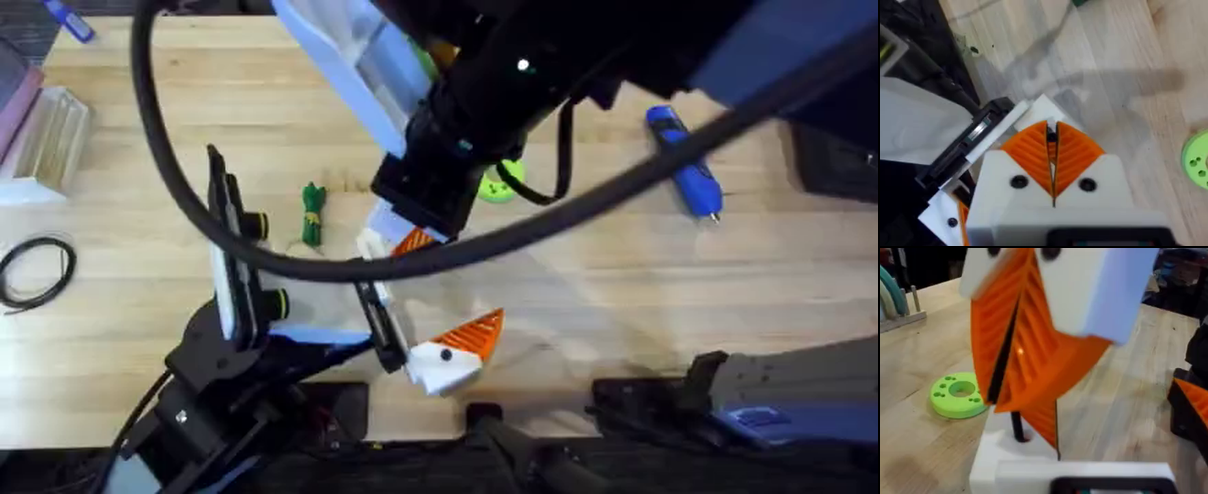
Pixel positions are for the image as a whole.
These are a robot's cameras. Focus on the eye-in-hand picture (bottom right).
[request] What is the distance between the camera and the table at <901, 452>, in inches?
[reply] 12.1 in
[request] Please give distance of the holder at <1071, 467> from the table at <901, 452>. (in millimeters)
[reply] 299 mm
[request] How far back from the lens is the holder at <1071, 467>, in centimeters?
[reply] 8.1 cm
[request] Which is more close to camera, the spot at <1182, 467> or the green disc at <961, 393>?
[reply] The spot at <1182, 467>
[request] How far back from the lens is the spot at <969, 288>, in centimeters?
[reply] 15.2 cm
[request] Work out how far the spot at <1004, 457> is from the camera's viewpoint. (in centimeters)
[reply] 9.7 cm
